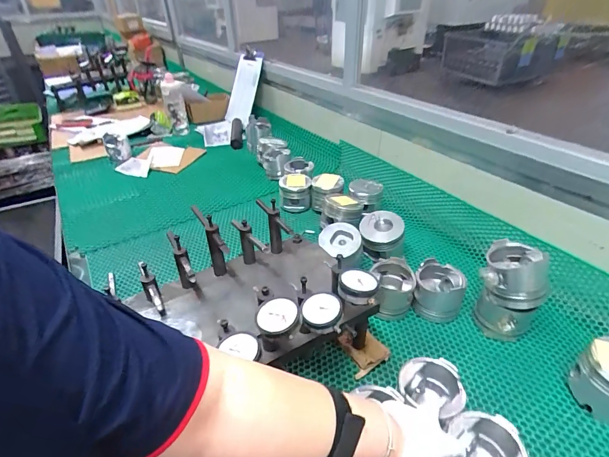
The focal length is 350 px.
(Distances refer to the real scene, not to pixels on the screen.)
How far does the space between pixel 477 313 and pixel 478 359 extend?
10.5cm

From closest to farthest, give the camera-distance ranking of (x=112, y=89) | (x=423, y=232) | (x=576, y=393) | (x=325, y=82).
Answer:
(x=576, y=393)
(x=423, y=232)
(x=325, y=82)
(x=112, y=89)

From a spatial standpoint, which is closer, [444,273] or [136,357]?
[136,357]

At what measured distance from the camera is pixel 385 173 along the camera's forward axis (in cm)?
114.4

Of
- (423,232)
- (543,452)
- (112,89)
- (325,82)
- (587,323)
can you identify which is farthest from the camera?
(112,89)

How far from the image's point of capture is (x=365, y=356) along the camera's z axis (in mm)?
631

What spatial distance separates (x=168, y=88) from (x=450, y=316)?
1520mm

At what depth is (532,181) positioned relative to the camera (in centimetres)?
75.2

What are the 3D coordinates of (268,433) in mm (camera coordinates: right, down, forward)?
(-31, 173, 291)

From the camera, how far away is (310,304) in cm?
48.8

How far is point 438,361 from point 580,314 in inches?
15.43

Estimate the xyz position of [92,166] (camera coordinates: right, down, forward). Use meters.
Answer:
(-0.879, -0.255, 1.435)

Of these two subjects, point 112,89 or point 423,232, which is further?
point 112,89

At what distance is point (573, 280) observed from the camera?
2.385 ft

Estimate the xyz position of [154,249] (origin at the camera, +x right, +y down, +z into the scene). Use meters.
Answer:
(-0.423, 0.059, 0.978)

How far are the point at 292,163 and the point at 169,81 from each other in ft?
2.979

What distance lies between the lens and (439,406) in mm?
497

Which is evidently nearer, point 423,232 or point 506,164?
point 506,164

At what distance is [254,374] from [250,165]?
1.216 meters

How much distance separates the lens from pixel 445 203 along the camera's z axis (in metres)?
0.953

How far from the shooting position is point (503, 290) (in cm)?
62.4

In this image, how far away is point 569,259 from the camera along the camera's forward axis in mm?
732

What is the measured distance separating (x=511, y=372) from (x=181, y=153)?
53.73 inches
